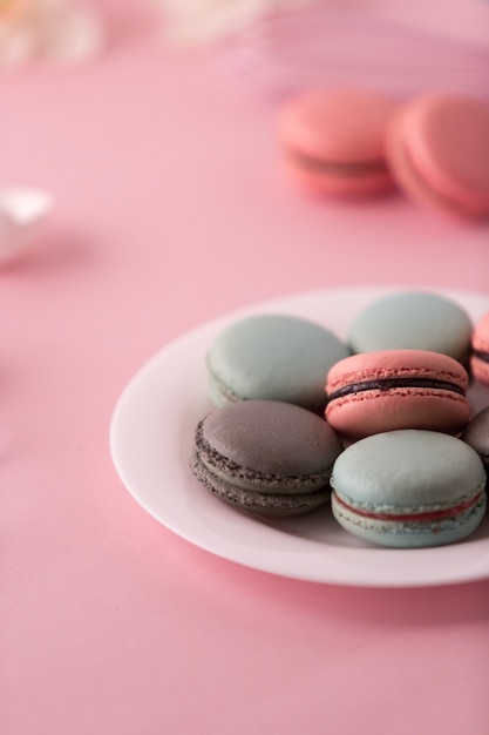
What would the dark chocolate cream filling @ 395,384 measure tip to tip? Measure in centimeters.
4.0
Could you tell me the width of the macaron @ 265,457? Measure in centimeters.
4.1
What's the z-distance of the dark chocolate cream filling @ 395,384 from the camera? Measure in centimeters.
45.7
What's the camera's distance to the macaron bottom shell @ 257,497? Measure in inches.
17.8
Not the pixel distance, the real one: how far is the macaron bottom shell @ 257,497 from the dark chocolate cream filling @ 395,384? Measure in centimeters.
5.3
